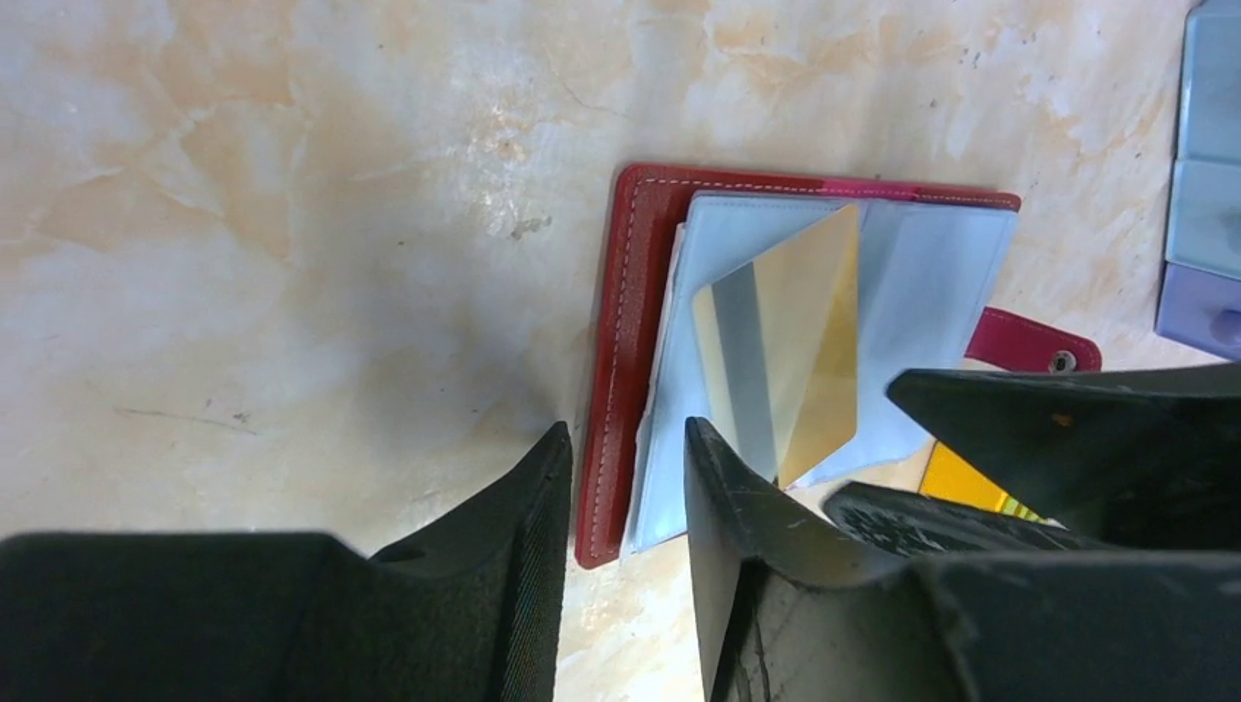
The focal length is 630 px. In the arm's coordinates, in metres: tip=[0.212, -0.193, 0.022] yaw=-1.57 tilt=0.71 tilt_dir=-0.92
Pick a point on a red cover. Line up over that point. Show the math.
Red cover: at (657, 189)
Spot straight below the gripper: (616, 421)
Gap right in the picture ≈ 0.010 m
Gap up in the picture ≈ 0.055 m
Picture right, in the arm's axes = (cos(yaw), sin(yaw)) = (cos(-1.57), sin(-1.57)) = (0.001, -1.000)
Picture up, in the arm's axes = (-sin(yaw), cos(yaw)) = (1.000, 0.001)
Move = gap right * picture right + gap up * picture up = 0.010 * (0.001, -1.000) + 0.055 * (1.000, 0.001) = (0.055, -0.010) m
Target = tip + move = (0.212, -0.193) + (0.055, -0.010) = (0.267, -0.203) m
Distance to move = sqrt(0.055^2 + (-0.010)^2) = 0.056 m
Lined up before moving (within 0.02 m)? 0.056 >= 0.02, so no
